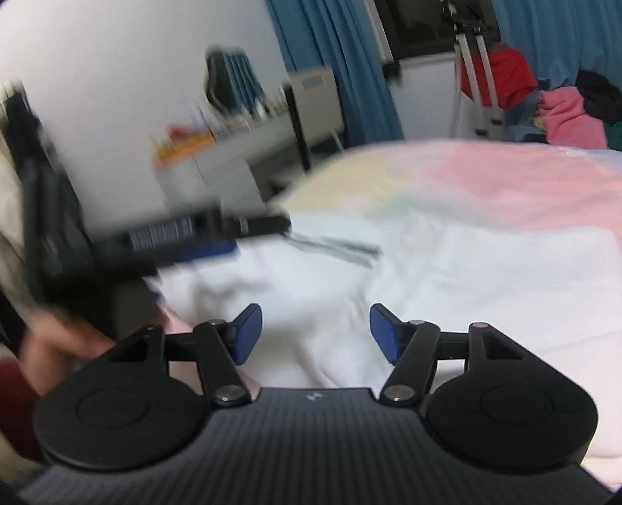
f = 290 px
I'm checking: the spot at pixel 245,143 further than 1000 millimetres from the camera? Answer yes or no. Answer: yes
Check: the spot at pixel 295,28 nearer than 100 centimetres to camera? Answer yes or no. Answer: no
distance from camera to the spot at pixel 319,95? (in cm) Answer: 133.9 centimetres
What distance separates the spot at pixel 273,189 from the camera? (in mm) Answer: 1775 millimetres
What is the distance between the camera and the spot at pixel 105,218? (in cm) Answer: 119.2 centimetres
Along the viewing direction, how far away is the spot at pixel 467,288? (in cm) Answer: 25.1 centimetres
